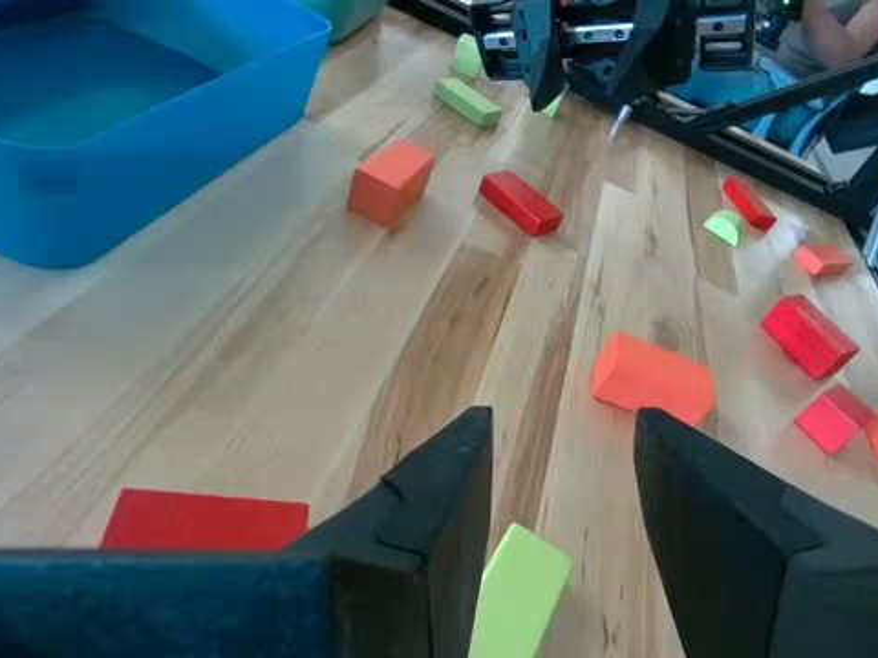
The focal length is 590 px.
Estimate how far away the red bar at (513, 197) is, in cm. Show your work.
True span ≈ 6.4 cm
Edges: (487, 176), (554, 230)
Span in pixels = sqrt((554 - 487)^2 + (230 - 176)^2) = 86 px
Depth = focal length * true span / span in pixels = 590 * 6.4 / 86 = 43.9 cm
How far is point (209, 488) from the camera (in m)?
0.224
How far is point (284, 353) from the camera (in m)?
0.280
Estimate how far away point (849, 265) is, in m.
0.612
